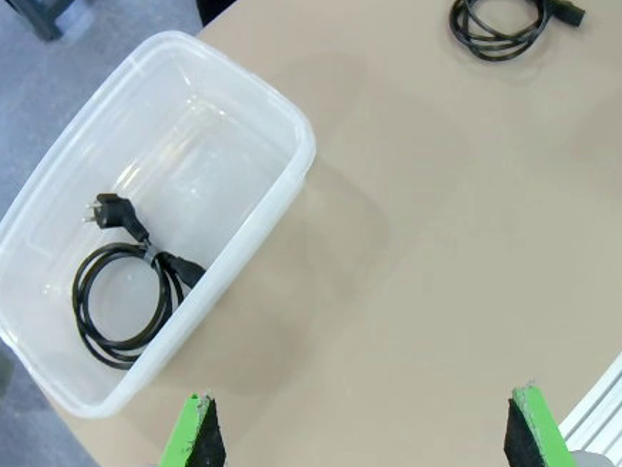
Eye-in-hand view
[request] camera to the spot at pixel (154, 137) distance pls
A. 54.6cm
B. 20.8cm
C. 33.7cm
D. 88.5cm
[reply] A.
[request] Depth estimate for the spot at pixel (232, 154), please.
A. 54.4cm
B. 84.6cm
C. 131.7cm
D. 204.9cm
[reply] A.
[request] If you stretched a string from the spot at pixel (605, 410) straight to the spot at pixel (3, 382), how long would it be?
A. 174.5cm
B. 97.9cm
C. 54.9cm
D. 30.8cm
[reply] A.
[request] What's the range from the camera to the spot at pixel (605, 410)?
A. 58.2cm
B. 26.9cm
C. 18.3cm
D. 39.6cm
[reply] A.
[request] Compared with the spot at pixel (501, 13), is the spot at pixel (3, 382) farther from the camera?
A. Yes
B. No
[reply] A.
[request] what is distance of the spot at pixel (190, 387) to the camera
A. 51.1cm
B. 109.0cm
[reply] A.
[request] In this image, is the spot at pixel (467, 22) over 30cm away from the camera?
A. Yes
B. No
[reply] A.
